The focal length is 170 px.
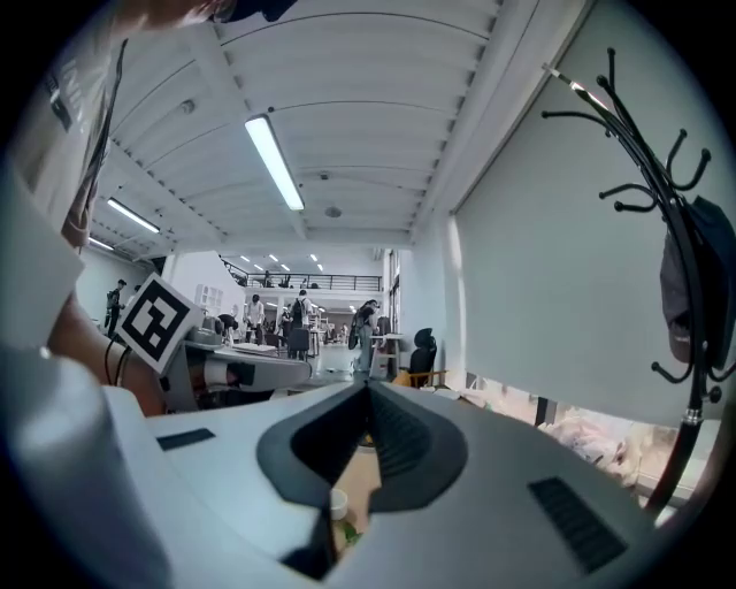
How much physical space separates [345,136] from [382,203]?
0.873 meters

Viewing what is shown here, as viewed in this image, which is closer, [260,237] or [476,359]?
[476,359]

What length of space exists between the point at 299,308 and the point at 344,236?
1349 millimetres

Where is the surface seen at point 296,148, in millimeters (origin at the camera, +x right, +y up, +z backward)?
(-619, 1251, -1139)

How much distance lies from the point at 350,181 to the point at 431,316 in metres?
1.574

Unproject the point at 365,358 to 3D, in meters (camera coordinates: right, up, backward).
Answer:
(-0.064, -0.913, -2.488)

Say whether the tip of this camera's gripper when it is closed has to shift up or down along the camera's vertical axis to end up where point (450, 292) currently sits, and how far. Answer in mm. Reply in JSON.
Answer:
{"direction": "up", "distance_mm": 88}

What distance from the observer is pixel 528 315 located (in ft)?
2.293

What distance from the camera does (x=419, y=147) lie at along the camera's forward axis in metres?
1.136

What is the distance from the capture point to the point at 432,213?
163.9cm

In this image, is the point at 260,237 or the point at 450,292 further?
the point at 260,237

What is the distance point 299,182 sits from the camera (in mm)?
1521

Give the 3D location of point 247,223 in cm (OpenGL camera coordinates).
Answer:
(-177.6, 107.0, -212.3)

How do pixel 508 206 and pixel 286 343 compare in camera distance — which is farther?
pixel 286 343

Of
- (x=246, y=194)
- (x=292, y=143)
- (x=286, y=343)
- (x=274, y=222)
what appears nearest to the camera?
(x=292, y=143)

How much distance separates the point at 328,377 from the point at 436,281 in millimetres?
1959

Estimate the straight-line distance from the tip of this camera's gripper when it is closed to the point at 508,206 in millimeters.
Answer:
1235

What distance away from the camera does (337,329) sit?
139.91 inches

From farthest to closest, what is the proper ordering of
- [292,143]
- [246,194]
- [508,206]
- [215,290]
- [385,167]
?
[215,290] > [246,194] > [385,167] > [292,143] > [508,206]

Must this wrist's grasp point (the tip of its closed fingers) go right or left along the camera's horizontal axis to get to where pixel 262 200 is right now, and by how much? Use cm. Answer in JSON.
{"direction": "left", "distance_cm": 125.6}

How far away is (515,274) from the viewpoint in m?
0.796

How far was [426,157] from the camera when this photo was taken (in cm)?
121.5

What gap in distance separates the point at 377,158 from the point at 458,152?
26.47 inches

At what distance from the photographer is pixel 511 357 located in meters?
0.791

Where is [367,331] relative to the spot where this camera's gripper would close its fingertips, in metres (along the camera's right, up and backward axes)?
(-0.023, -0.463, -2.410)

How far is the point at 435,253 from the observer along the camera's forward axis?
63.03 inches

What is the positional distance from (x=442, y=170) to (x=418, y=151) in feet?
0.854
